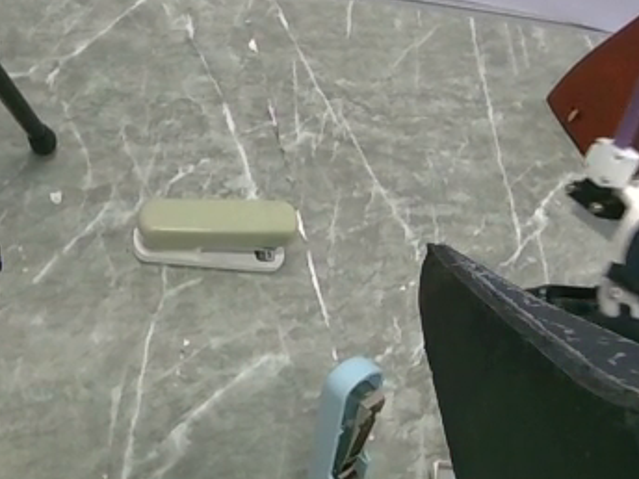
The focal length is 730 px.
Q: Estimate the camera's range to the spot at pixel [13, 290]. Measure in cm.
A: 43.4 cm.
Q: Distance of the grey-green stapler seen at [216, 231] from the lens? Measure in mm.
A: Maybe 466 mm.
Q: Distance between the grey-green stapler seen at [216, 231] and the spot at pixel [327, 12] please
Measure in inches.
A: Just about 13.6 in.
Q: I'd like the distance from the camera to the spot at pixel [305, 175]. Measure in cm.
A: I'd estimate 58.0 cm.
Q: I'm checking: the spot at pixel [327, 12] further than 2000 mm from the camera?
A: no
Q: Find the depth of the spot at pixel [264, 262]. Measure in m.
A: Depth: 0.509 m.
